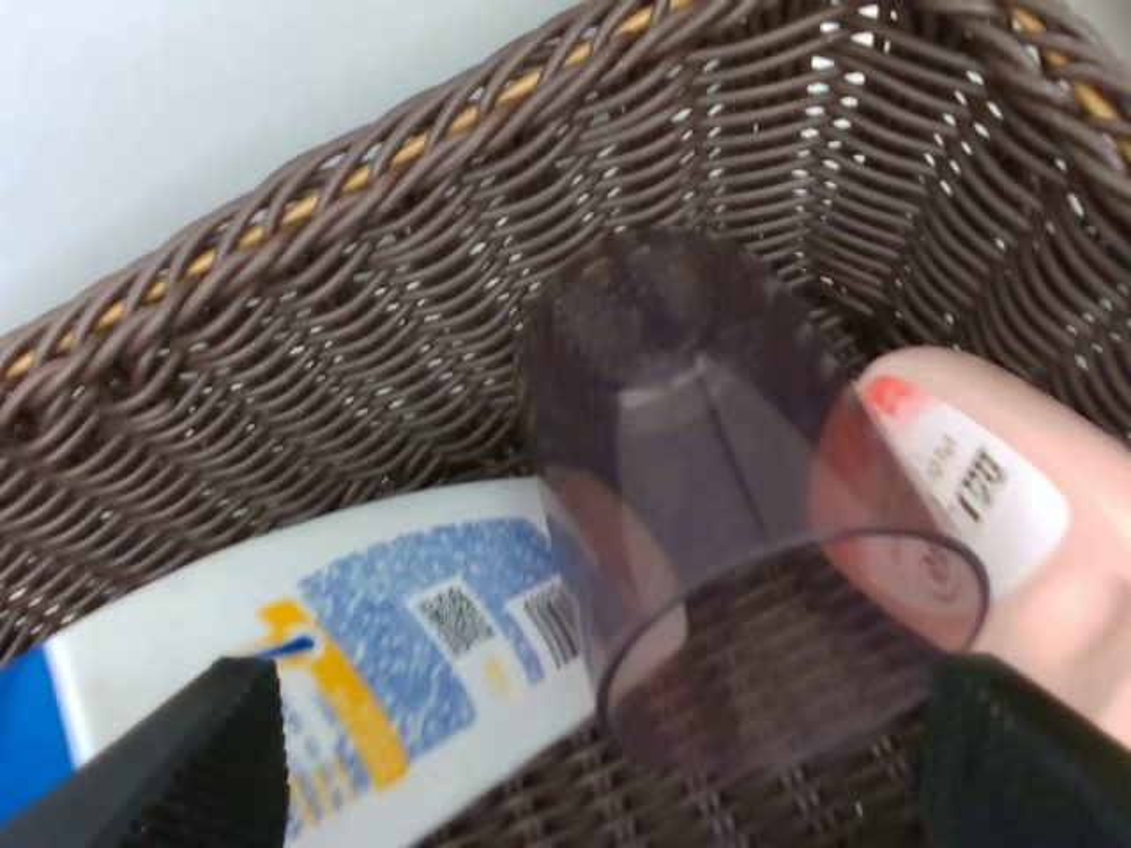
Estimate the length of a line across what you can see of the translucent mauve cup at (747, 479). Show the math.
Real span ≈ 6.5 cm
Opposite edges: (574, 598), (859, 404)
Span in the image = √((859 − 574)² + (598 − 404)²) = 345 px
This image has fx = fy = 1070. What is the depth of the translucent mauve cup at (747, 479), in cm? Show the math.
Depth = focal length × real span ÷ span in the image = 1070 × 6.5 ÷ 345 = 20.2 cm
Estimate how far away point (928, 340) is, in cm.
24.8
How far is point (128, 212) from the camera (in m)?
0.262
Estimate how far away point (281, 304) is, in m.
0.210
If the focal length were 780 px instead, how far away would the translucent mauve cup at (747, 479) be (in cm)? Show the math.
Depth = focal length × real span ÷ span in the image = 780 × 6.5 ÷ 345 = 14.7 cm
